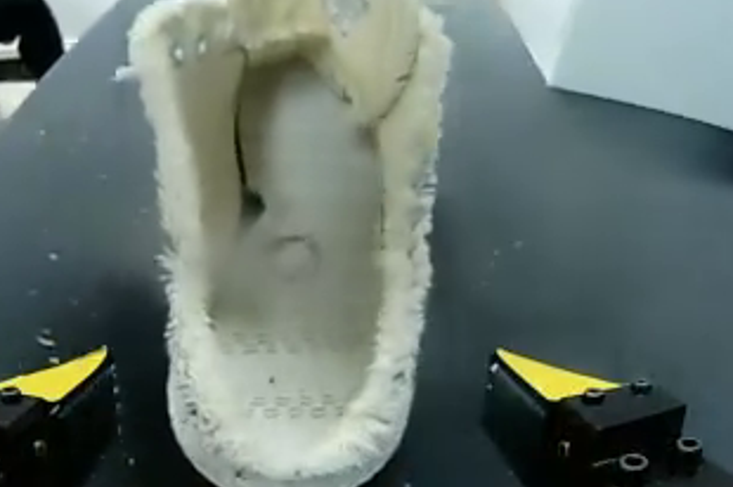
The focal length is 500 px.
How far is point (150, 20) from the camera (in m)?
0.144
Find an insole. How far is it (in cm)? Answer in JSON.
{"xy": [296, 287], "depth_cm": 18.1}
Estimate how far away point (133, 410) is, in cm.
15.1
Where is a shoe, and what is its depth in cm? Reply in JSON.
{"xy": [292, 372], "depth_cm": 15.5}
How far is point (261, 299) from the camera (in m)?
0.176
